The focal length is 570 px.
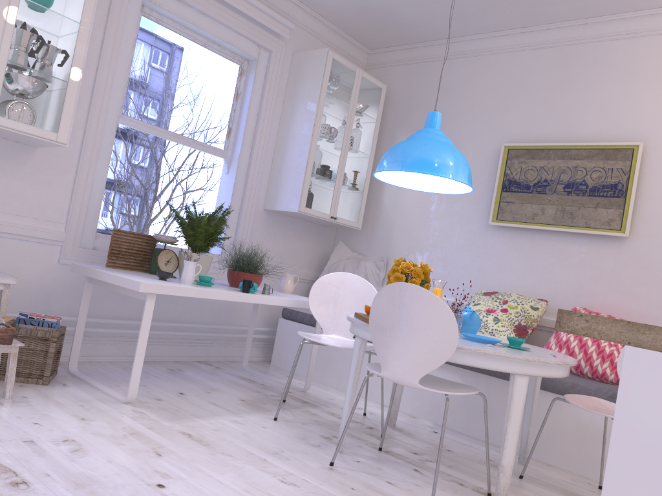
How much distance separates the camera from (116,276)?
9.60 feet

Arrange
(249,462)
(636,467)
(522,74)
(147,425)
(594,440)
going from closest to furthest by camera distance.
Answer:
(636,467) < (249,462) < (147,425) < (594,440) < (522,74)

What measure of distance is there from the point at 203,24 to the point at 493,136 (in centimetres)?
234

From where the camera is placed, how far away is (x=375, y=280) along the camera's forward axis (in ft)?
16.3

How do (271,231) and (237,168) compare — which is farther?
(271,231)

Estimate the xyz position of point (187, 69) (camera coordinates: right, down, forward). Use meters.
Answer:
(-1.04, -1.30, 4.17)

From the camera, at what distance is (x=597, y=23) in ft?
13.3

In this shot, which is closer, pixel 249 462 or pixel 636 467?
pixel 636 467

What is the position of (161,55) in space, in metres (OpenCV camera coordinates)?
(-1.18, -1.34, 4.00)

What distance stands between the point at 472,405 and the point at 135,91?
3006 millimetres

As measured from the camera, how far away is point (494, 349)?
2.48m

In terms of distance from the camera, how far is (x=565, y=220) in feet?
13.1

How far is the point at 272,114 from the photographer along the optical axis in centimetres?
462

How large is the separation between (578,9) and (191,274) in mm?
3185

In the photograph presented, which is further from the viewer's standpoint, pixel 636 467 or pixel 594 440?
pixel 594 440

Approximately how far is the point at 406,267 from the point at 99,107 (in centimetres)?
216

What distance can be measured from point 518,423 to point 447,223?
244 centimetres

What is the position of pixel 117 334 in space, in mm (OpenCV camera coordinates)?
(-1425, 576, 3824)

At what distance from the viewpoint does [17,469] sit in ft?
6.24

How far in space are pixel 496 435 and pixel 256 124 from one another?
113 inches

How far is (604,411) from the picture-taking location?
8.50 ft

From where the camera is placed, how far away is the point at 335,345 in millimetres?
3150

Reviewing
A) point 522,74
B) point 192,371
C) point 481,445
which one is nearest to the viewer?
point 481,445
